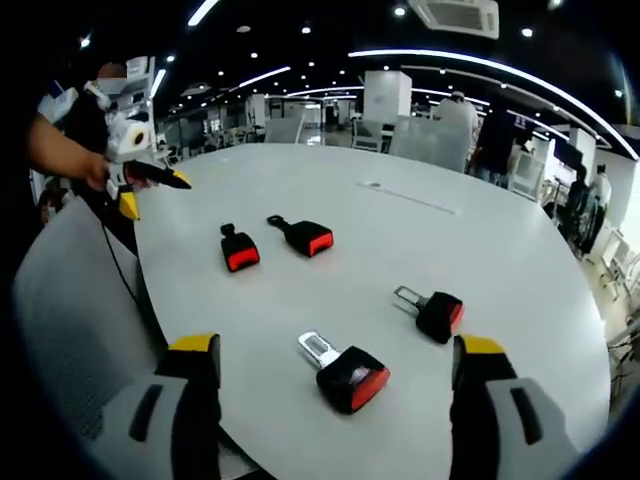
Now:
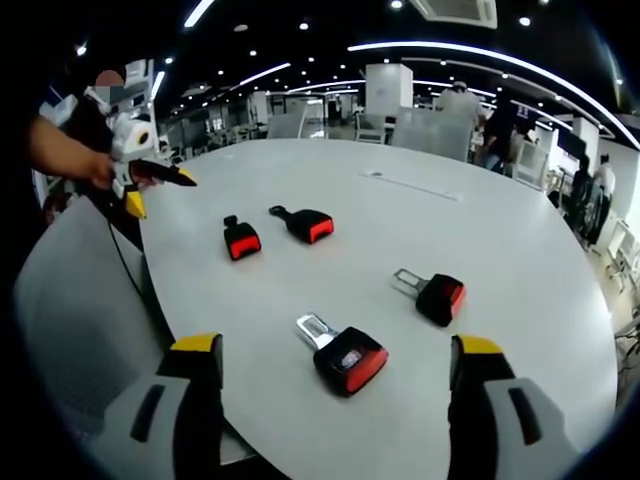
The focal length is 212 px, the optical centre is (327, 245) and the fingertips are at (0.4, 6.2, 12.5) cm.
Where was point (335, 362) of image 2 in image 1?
[338, 380]
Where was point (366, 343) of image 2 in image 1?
[368, 362]
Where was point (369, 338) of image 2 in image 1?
[371, 357]
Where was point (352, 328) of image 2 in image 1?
[354, 347]
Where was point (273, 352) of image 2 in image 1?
[274, 369]
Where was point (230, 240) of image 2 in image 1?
[227, 251]
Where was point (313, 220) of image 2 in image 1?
[313, 233]
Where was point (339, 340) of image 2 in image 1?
[342, 359]
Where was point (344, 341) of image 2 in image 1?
[346, 360]
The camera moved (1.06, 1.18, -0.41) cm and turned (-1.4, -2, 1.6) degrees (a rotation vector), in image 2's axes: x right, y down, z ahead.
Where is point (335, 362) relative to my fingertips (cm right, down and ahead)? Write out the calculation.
In image 1: (338, 380)
Lens distortion: too large to triangulate
Depth by eye ≈ 14.3 cm
Right of the camera ≈ 0.6 cm
Down from the camera ≈ 8.8 cm
From the fingertips = (right, down, depth) − fingertips = (0.6, 8.8, 14.3) − (0.4, 6.2, 12.5) = (0.2, 2.6, 1.8) cm
Between the fingers? no
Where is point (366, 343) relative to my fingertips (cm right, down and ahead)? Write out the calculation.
In image 1: (368, 362)
Lens distortion: too large to triangulate
Depth by eye ≈ 15.5 cm
Right of the camera ≈ 3.1 cm
Down from the camera ≈ 7.8 cm
From the fingertips = (right, down, depth) − fingertips = (3.1, 7.8, 15.5) − (0.4, 6.2, 12.5) = (2.7, 1.6, 3.0) cm
Between the fingers? no
